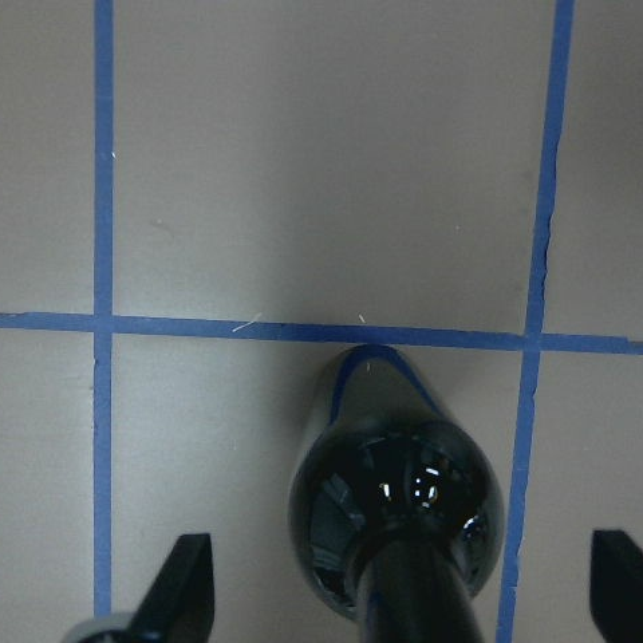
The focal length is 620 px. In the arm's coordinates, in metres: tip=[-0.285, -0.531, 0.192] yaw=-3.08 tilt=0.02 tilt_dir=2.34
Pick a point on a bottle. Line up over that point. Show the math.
Bottle: pixel (397, 508)
Spot straight below the gripper: (397, 545)
Offset right in the image: about 0.002 m
Offset up in the image: about 0.001 m
Image right, in the arm's axes = (cos(yaw), sin(yaw)) = (cos(-3.08), sin(-3.08)) = (-0.998, -0.062)
Image up, in the arm's axes = (-sin(yaw), cos(yaw)) = (0.062, -0.998)
Move = offset right * image right + offset up * image up = 0.002 * (-0.998, -0.062) + 0.001 * (0.062, -0.998) = (-0.002, -0.001) m
Target = tip + move = (-0.285, -0.531) + (-0.002, -0.001) = (-0.287, -0.532) m
Length of the move = sqrt((-0.002)^2 + (-0.001)^2) = 0.002 m
Lined up to begin with (within 0.02 m)? 0.002 < 0.02, so yes
